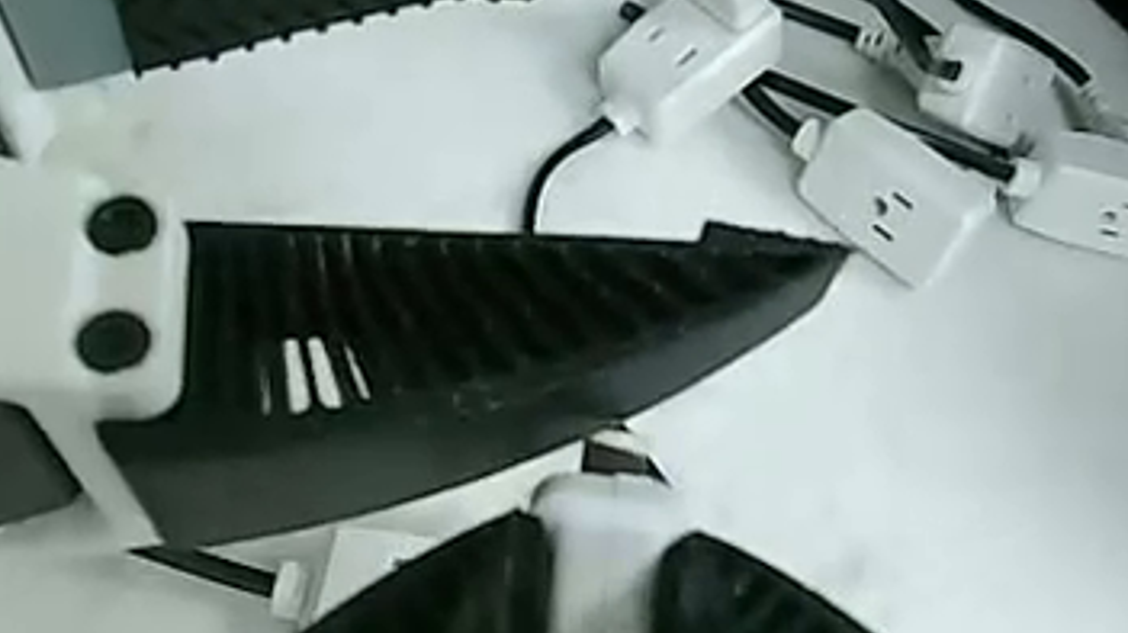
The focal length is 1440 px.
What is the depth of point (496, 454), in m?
0.133
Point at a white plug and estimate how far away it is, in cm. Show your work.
Location: (708, 40)
Endpoints: (651, 12), (740, 85)
Size in the image = √((740 − 651)² + (85 − 12)²) = 115 px
Physical size ≈ 3.2 cm
Distance = focal length × physical size ÷ size in the image = 1440 × 3.2 ÷ 115 = 40.1 cm
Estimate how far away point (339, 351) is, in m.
0.131
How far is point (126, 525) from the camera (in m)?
0.131
